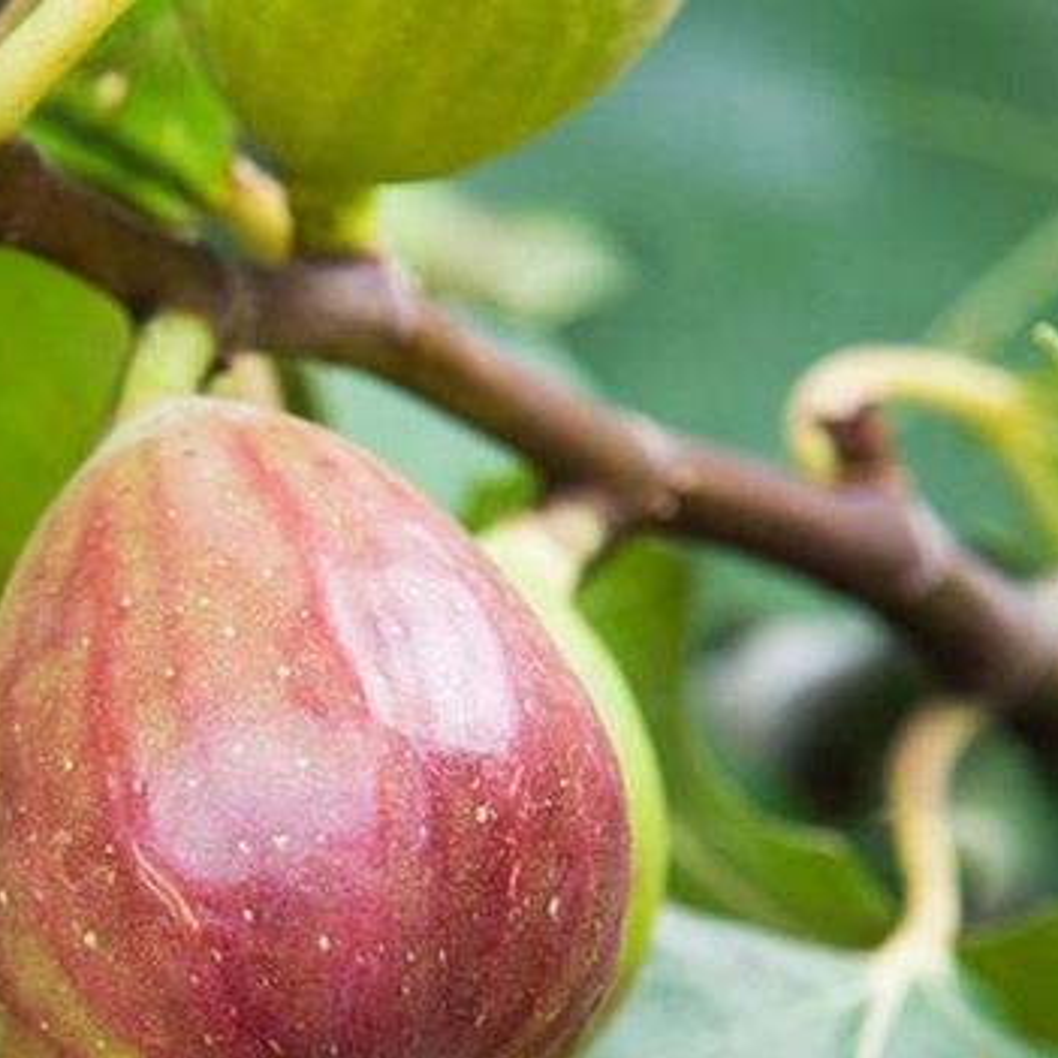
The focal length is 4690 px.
| width across the fig stem at 929,821 | 5 mm |
| the fig stem at 929,821 vs the green unripe fig at 616,718 nearer camera | the green unripe fig |
| the green unripe fig at 616,718 → the fig stem at 929,821 length | 92 mm |
